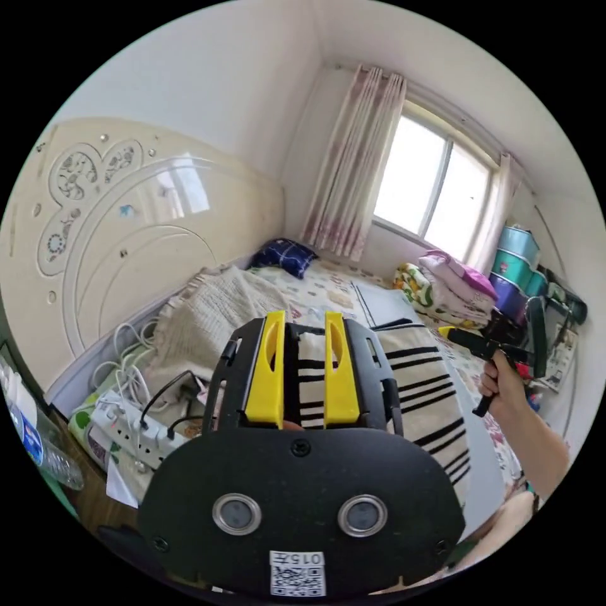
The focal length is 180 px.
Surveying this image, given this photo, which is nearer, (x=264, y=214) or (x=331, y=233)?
(x=264, y=214)

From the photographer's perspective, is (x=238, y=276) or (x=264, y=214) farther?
(x=264, y=214)

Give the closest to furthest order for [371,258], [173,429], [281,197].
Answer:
[173,429] < [281,197] < [371,258]

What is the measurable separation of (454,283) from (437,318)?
35.7 cm

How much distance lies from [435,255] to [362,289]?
809mm

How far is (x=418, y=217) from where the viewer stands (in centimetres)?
181.8

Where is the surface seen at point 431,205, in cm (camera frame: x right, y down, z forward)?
(163.2, -132.3, 168.3)

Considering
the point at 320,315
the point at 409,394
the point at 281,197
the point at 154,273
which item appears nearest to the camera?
the point at 409,394

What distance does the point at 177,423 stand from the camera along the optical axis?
0.329 metres

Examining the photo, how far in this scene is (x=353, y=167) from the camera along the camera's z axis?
4.681 ft

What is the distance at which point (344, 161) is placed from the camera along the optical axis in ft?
4.617

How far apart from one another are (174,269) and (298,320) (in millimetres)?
599

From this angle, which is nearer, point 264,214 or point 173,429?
point 173,429

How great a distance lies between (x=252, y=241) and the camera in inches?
50.30

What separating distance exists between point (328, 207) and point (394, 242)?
0.844 meters

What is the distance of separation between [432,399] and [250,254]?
1.363m

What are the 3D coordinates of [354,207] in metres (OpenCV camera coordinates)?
(0.516, -1.038, 1.597)

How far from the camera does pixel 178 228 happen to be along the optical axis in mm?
571

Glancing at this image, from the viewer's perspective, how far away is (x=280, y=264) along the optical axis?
1.325 meters

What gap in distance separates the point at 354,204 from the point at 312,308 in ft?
4.341

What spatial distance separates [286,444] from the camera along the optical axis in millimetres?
46

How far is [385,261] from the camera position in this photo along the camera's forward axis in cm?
191.0

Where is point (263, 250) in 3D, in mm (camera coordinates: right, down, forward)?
(-327, -475, 1366)
